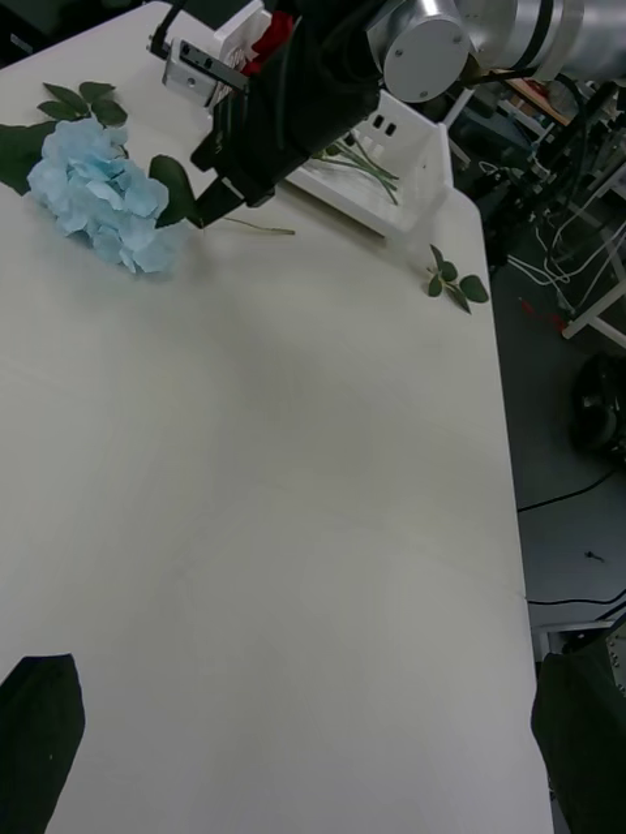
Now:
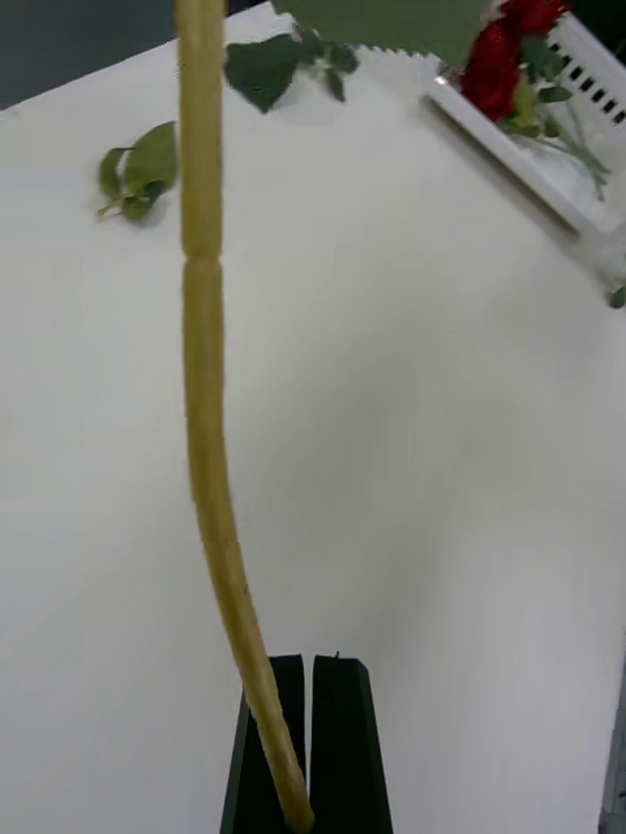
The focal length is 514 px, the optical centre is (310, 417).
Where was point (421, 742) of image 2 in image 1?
[358, 794]
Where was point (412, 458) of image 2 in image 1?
[274, 494]
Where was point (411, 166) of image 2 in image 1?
hidden
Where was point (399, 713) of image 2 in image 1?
[327, 772]
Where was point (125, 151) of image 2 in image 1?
out of view
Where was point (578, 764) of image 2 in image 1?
[516, 745]
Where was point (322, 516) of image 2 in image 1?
[190, 588]
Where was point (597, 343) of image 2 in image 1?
[427, 332]
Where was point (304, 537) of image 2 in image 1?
[174, 618]
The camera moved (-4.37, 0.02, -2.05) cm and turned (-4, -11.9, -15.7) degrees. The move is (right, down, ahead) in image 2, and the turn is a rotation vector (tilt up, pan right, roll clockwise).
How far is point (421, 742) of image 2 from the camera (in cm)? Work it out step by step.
Same point in image 1: (358, 794)
Lens distortion: too large to triangulate
Depth by eye ≈ 36.1 cm
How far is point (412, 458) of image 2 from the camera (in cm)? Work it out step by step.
Same point in image 1: (274, 494)
Lens distortion: small
Without the rotation = (274, 494) rotated by (4, 11.9, 15.7) degrees = (365, 460)
Shift in x = 365 - 412 = -47 px
Pixels from centre = 365 - 310 = 55 px
Depth = (focal length × move right - pixels from centre × move ahead) / shift = (514 × (-4.37) - 55 × (-2.05)) / (-47) = (-2246.18 - (-112.75)) / (-47) = -2133.43 / (-47) = 45.4 cm
